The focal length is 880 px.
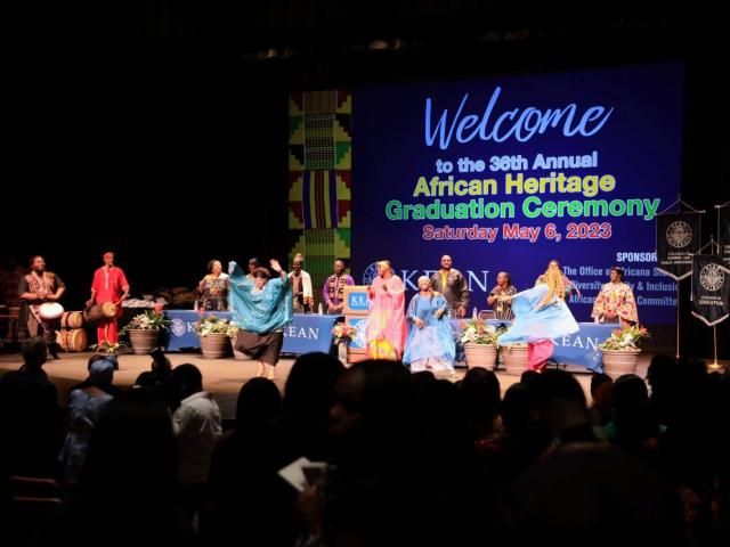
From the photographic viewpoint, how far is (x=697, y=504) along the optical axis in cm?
302

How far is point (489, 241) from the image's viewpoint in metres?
14.2

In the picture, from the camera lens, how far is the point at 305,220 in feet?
51.3

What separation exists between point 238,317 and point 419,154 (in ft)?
16.5

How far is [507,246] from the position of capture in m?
14.0

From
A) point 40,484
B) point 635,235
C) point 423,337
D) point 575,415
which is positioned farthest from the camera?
point 635,235

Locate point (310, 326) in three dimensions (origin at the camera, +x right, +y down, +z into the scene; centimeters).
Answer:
(-78, 77, 1276)

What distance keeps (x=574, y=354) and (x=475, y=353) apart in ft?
4.20

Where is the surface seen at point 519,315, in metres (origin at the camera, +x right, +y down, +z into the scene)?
(1.85, 0.50, 10.56)

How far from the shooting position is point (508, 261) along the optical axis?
552 inches

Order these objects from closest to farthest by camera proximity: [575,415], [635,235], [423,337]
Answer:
1. [575,415]
2. [423,337]
3. [635,235]

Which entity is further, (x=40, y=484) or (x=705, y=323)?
(x=705, y=323)

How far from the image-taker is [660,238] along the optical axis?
39.5 feet

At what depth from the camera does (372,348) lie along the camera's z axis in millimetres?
11258

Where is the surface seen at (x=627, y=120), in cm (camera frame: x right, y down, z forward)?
(390, -228, 1311)

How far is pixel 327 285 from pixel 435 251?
1.89 meters

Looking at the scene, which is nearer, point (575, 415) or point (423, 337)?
point (575, 415)

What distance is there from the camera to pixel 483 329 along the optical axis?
11.7 m

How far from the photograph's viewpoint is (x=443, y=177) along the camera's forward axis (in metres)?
14.4

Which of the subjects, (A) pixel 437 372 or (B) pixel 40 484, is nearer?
(B) pixel 40 484

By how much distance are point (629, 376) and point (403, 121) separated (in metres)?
11.4

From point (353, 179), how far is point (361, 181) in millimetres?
170

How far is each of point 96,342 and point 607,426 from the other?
12.9 m
